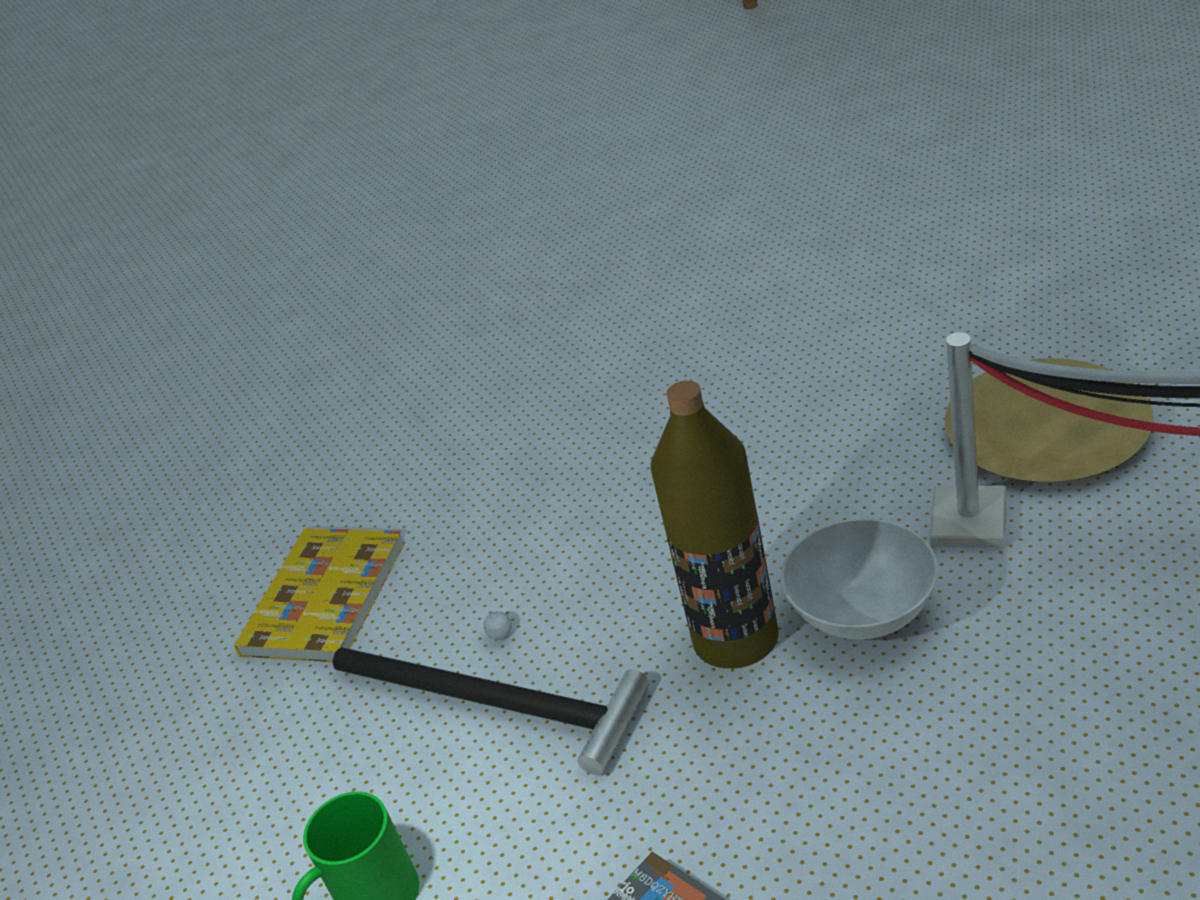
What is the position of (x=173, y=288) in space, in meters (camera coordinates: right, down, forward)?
(-0.693, -0.263, 2.255)

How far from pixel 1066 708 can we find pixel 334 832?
2.178 ft

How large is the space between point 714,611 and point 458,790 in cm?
29.7

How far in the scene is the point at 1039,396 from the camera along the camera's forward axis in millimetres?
1334

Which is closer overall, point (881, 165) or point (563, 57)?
point (881, 165)

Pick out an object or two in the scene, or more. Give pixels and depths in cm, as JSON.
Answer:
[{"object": "bottle", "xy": [713, 534], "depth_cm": 125.7}, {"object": "plate", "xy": [1048, 431], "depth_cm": 153.7}]

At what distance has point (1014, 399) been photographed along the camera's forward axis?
1.59 m

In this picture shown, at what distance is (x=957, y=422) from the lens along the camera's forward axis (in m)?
1.37

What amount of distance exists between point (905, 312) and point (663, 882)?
0.88 meters

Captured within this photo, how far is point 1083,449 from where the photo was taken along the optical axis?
150.2 centimetres

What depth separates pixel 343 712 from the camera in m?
1.43

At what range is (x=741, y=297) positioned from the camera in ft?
6.18

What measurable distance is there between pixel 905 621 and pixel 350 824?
0.55m

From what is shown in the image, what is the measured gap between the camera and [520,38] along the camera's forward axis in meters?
2.80

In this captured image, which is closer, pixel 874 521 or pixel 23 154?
pixel 874 521

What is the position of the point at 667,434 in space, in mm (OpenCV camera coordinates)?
(60, -14, 1232)

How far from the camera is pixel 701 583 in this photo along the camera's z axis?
4.265ft

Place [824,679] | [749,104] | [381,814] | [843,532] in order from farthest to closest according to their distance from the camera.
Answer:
[749,104] → [843,532] → [824,679] → [381,814]
